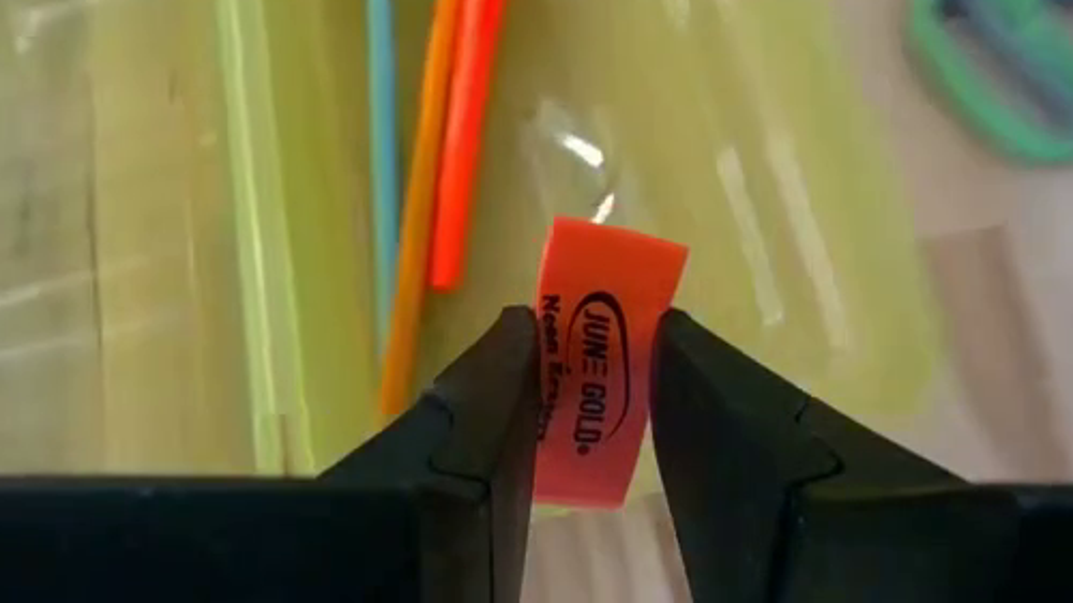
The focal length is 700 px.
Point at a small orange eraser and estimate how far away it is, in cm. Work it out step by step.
Position in the image: (595, 363)
Endpoints: (559, 505), (621, 228)
Span in the image = sqrt((621 - 559)^2 + (505 - 228)^2) = 284 px
Actual span: about 4.1 cm
Distance = focal length * actual span / span in the image = 700 * 4.1 / 284 = 10.1 cm
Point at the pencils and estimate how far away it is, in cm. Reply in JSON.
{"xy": [432, 110], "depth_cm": 19.5}
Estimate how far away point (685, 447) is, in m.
0.09
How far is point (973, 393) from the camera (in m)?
0.19
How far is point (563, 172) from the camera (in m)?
0.20
